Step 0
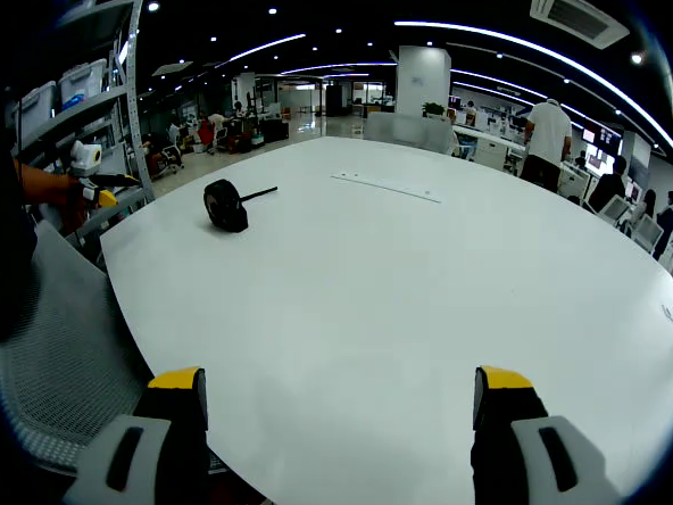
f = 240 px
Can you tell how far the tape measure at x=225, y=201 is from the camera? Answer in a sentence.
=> I'd say 38.5 cm.
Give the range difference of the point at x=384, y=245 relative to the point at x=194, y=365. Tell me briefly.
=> By about 17.5 cm.
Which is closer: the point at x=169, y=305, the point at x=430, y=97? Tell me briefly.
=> the point at x=169, y=305
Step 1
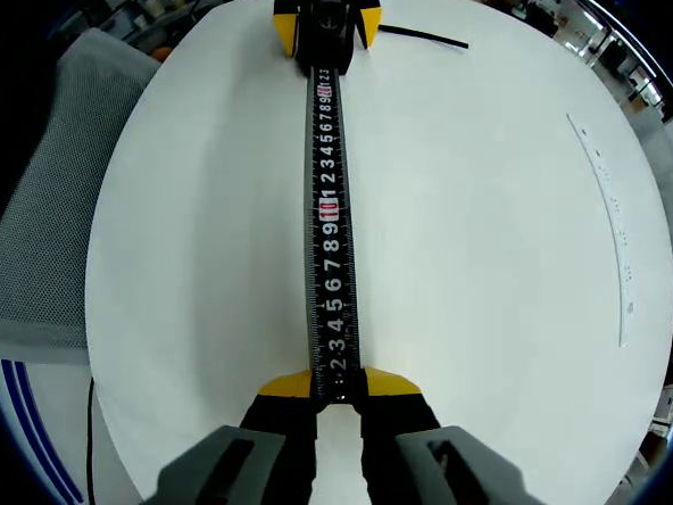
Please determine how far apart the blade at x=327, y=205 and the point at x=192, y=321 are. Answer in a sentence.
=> They're about 11.4 cm apart.
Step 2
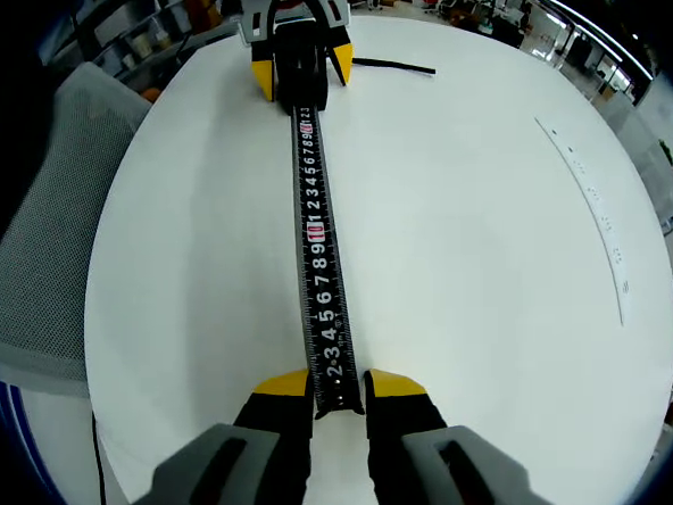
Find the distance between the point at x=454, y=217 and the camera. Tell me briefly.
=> Around 15.9 cm.
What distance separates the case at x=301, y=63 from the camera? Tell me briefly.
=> Close to 15.6 cm.
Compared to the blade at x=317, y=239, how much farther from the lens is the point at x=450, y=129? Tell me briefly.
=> About 5.1 cm further away.
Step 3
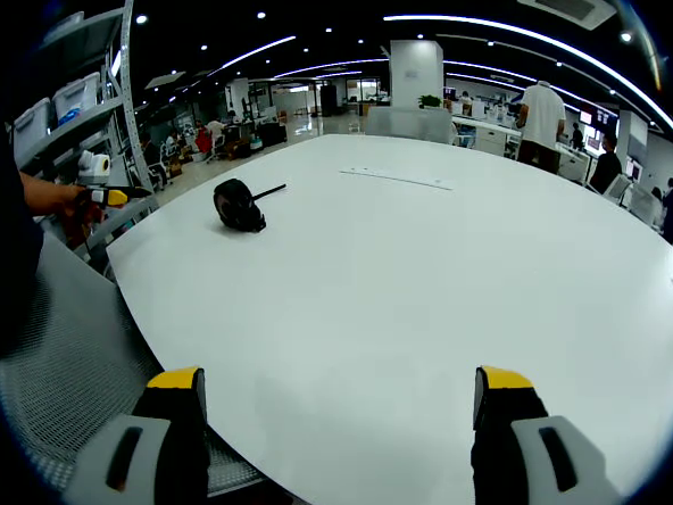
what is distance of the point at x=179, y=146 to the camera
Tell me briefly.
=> About 435.4 cm from the camera.
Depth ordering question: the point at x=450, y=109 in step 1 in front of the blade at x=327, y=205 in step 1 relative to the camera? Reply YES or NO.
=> NO
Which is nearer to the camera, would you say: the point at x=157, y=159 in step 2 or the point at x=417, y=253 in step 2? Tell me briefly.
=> Should be the point at x=417, y=253 in step 2.
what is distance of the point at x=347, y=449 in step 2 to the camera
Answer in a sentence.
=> It's roughly 10.8 cm from the lens.
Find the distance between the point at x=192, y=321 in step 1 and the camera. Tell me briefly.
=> Around 13.3 cm.
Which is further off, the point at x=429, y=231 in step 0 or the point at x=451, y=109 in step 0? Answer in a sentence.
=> I think the point at x=451, y=109 in step 0.
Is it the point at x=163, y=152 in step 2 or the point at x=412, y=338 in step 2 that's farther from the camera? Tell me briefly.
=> The point at x=163, y=152 in step 2.
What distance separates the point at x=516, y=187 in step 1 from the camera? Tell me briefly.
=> Close to 14.3 cm.
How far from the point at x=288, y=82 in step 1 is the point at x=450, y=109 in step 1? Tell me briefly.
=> About 14.2 cm.
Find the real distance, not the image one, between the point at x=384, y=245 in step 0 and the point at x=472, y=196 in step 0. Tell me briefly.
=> Straight line: 37.6 cm.
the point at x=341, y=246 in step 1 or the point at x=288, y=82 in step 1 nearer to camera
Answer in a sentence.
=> That's the point at x=341, y=246 in step 1.
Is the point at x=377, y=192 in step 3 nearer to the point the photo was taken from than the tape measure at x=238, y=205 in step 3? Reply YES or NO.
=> NO
